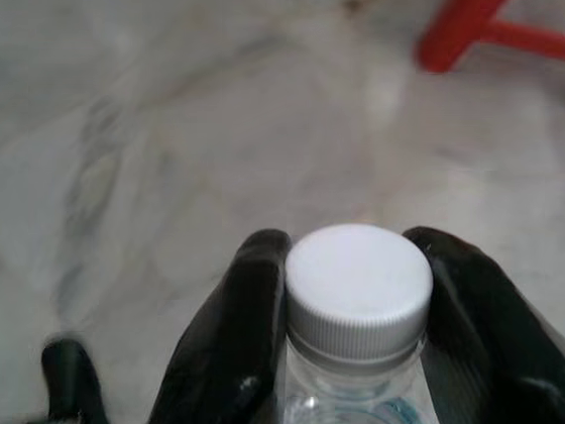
the white ribbed screw cap at (x=356, y=280) depth estimate (millimeters): 74
the surface at (x=90, y=133) depth estimate (millimeters): 793
the surface at (x=214, y=307) depth estimate (millimeters): 65
the surface at (x=440, y=132) depth estimate (millimeters): 824
the surface at (x=556, y=148) depth estimate (millimeters): 823
